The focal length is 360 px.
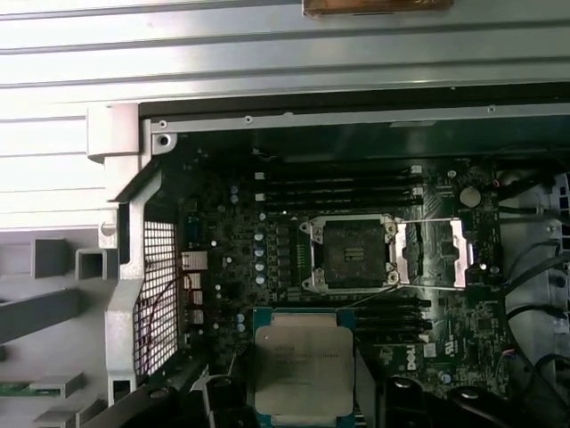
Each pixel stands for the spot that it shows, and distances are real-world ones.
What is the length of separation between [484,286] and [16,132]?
51.5 centimetres

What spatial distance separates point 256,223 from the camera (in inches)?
13.64

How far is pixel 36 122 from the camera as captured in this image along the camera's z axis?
15.11 inches

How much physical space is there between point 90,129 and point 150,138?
36mm

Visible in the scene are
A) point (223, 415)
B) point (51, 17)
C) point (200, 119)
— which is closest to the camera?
point (223, 415)

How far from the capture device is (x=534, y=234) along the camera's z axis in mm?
352

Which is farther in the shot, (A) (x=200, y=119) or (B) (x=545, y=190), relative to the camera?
(B) (x=545, y=190)

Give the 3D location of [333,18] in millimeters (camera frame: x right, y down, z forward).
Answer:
(54, -214, 377)

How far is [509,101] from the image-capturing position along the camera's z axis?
19.7 cm

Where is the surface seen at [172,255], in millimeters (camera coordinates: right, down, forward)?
(-95, 32, 303)

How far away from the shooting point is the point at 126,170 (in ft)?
0.671

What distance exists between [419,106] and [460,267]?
159mm

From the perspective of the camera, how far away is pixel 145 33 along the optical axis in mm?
384

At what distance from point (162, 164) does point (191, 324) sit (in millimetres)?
174

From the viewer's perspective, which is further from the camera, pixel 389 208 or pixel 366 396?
pixel 389 208

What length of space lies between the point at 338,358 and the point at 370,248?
0.201m

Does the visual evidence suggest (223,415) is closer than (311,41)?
Yes

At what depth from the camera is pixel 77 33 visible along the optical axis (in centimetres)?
38.7

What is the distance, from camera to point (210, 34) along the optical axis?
1.251ft

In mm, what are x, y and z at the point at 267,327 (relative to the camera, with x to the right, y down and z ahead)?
(-7, 48, 153)

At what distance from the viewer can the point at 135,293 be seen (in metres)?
0.206

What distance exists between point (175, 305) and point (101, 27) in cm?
31.7

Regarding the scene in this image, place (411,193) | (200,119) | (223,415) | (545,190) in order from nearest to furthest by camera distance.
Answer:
(223,415) < (200,119) < (411,193) < (545,190)
